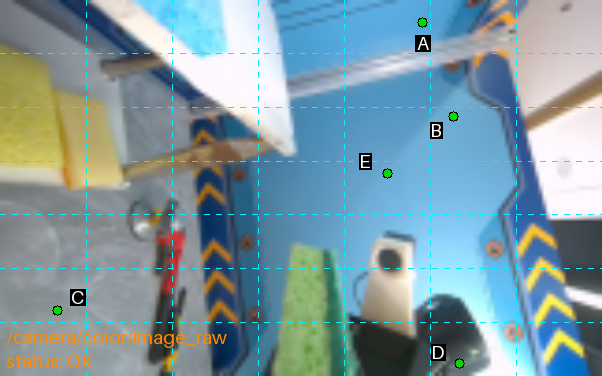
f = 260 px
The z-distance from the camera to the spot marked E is 75.2 cm.
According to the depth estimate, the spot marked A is 65.0 cm from the camera.
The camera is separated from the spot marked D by 25.8 cm.
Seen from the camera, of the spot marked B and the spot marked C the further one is the spot marked B.
